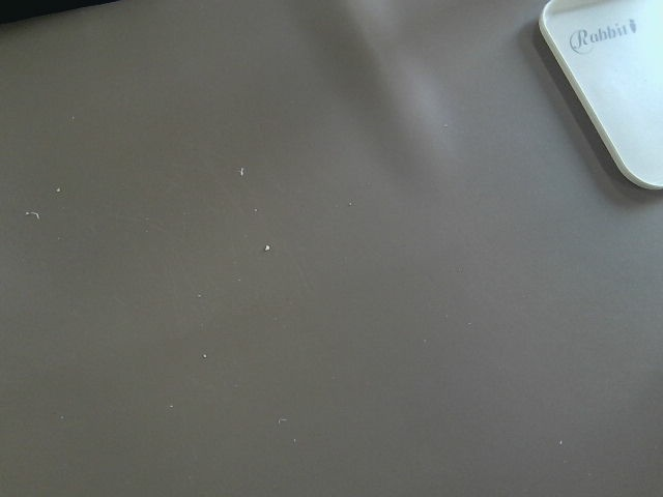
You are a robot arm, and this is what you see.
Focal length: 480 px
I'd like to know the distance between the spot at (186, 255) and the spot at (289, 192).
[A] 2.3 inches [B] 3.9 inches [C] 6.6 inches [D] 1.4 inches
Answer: B
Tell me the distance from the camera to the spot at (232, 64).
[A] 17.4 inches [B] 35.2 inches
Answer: A
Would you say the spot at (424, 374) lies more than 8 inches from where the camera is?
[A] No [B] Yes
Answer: B
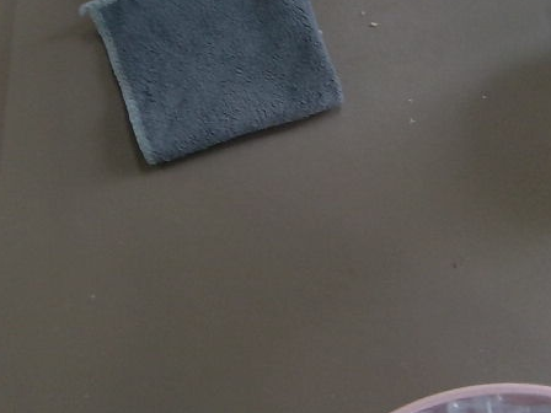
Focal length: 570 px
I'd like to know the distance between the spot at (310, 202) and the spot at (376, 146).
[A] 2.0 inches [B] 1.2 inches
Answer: A
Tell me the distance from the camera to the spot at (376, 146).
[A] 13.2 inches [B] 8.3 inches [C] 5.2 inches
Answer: A
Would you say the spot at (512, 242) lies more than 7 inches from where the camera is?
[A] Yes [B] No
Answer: A
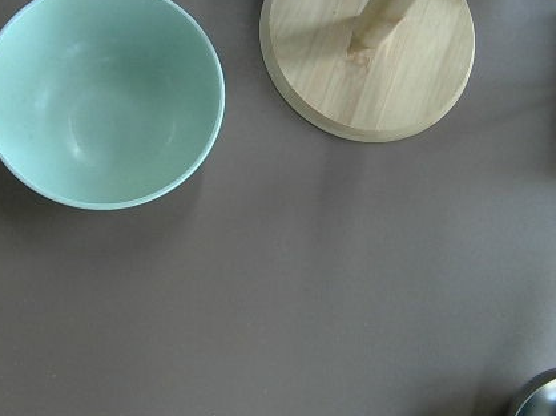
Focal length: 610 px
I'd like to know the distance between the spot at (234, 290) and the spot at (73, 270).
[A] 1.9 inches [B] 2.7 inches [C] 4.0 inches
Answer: C
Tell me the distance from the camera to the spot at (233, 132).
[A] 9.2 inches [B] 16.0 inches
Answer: B
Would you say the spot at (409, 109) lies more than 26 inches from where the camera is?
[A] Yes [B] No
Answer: B
